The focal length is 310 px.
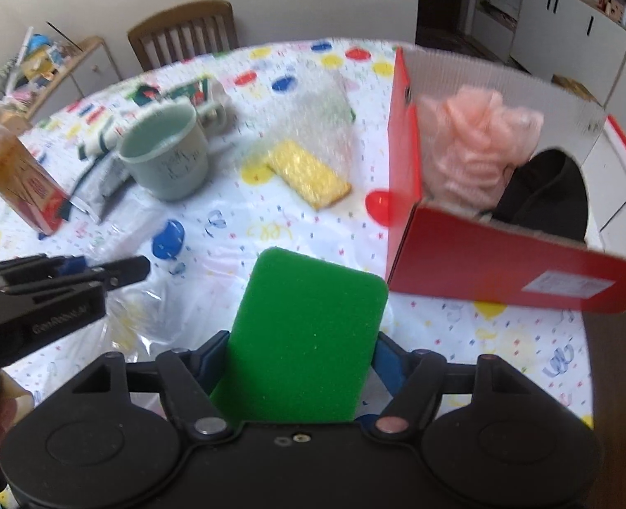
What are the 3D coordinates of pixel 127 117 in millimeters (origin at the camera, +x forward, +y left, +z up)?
(287, 215, 164)

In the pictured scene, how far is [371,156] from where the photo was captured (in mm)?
312

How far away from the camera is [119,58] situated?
3.011 ft

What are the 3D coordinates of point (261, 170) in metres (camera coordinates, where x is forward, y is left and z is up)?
(0.311, 0.054, 0.089)

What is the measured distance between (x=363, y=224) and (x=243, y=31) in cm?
114.5

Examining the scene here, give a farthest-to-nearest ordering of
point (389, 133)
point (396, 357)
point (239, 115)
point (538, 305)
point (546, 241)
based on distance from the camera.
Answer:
1. point (239, 115)
2. point (389, 133)
3. point (538, 305)
4. point (546, 241)
5. point (396, 357)

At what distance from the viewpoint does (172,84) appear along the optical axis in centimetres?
45.0

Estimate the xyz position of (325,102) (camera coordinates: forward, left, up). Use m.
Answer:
(0.366, -0.017, 0.197)

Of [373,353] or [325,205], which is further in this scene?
[325,205]

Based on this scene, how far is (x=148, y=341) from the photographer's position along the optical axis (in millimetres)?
225

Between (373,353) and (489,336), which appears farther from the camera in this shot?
(489,336)

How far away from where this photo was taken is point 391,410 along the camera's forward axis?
0.207 ft

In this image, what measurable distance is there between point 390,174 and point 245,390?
24.1 centimetres

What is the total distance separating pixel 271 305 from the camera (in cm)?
12.8

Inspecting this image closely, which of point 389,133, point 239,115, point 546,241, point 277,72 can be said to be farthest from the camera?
point 277,72

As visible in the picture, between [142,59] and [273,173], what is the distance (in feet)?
3.77

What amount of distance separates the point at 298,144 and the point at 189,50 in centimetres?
108.7

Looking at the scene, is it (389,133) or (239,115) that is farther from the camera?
(239,115)

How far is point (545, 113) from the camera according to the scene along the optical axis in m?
0.25

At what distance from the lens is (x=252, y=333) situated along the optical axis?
4.88 inches

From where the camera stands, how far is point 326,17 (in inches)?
37.20

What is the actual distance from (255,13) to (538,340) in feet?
4.21

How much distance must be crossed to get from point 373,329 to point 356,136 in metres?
0.26
